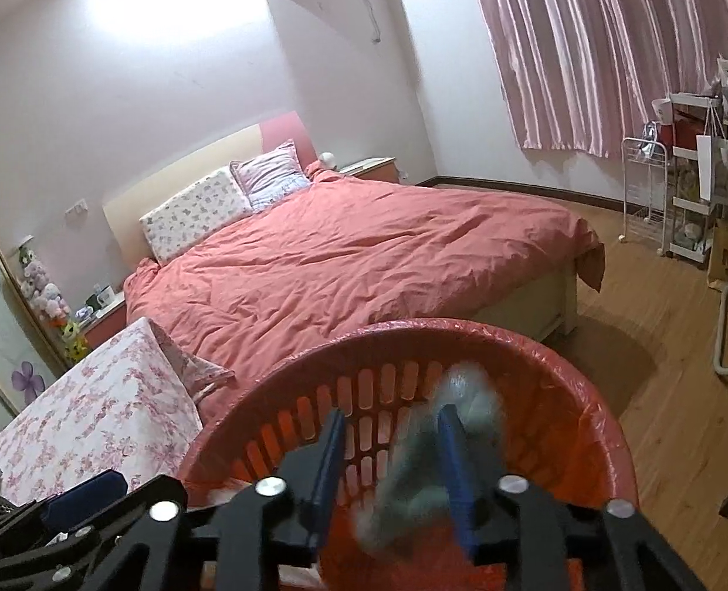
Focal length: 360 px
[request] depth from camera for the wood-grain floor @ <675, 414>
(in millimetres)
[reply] 691 mm
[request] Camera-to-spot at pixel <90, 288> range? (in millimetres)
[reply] 1918 mm
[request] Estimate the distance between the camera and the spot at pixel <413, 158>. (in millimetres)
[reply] 2944 mm
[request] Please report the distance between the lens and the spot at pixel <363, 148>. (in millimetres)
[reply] 2692 mm
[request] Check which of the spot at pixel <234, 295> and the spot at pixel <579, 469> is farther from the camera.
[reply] the spot at pixel <234, 295>
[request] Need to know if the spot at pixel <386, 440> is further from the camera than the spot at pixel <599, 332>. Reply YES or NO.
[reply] NO
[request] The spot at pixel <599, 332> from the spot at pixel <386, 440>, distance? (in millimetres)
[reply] 1101 mm
